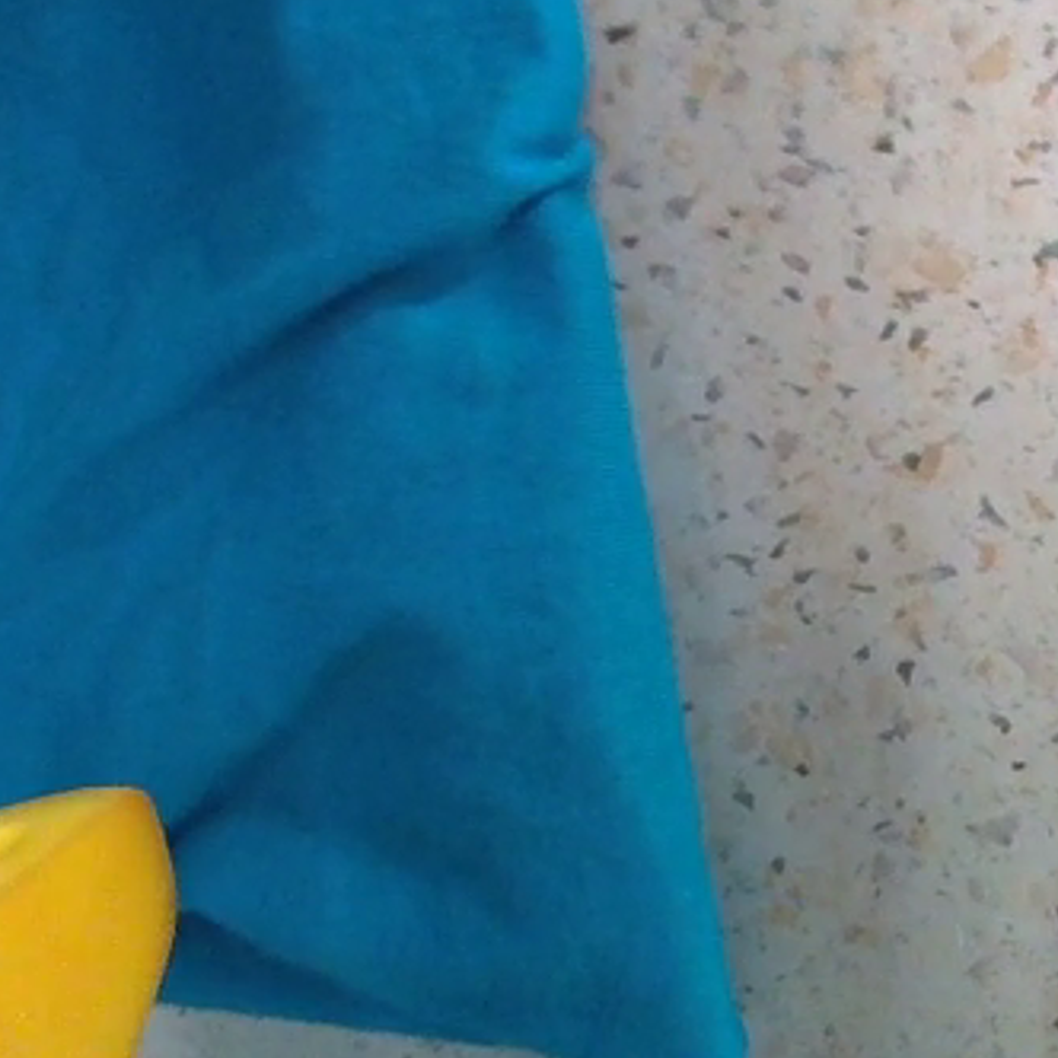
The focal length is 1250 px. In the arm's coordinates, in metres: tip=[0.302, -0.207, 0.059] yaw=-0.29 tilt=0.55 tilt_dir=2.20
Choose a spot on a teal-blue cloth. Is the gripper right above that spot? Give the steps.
Teal-blue cloth: at (116, 454)
Where the gripper would land: (887, 669)
Error right in the picture ≈ -0.097 m
Error up in the picture ≈ 0.019 m
Picture right, in the arm's axes = (cos(yaw), sin(yaw)) = (cos(-0.29), sin(-0.29)) = (0.958, -0.286)
Picture up, in the arm's axes = (-sin(yaw), cos(yaw)) = (0.286, 0.958)
Move = error right × picture right + error up × picture up = -0.097 × (0.958, -0.286) + 0.019 × (0.286, 0.958) = (-0.087, 0.046) m
Goal = tip + move = (0.302, -0.207) + (-0.087, 0.046) = (0.215, -0.161) m
Length of the move = √((-0.087)² + 0.046²) = 0.098 m
Lined up (within 0.02 m)? 0.098 ≥ 0.02, so no
